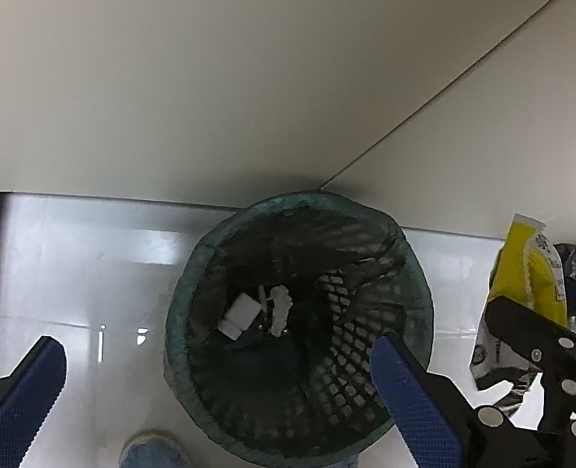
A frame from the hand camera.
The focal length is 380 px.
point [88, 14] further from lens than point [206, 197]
nope
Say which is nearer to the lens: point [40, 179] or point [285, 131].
point [285, 131]
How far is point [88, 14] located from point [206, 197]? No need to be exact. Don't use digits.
three hundred fifteen millimetres
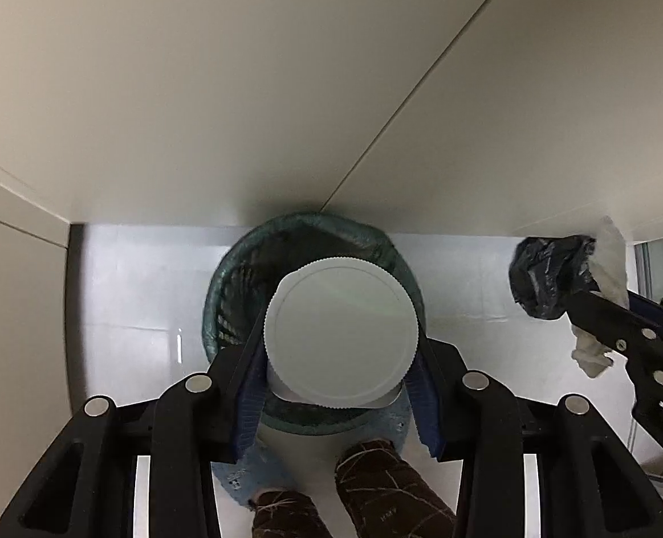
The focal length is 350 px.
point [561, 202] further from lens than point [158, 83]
yep
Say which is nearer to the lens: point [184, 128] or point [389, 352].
point [389, 352]
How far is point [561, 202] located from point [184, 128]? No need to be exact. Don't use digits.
four hundred eighty millimetres
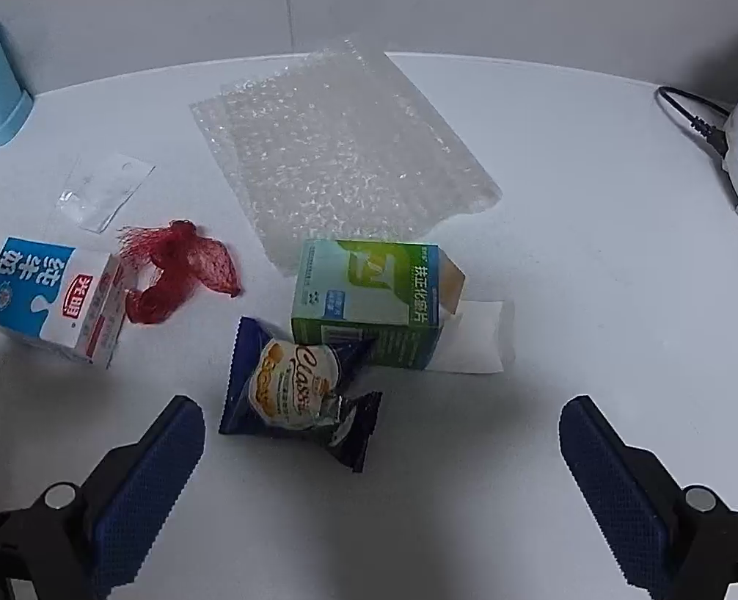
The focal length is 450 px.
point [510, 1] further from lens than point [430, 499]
yep
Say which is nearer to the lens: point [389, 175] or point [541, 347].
point [541, 347]
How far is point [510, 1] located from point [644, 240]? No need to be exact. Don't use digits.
two hundred forty-five millimetres
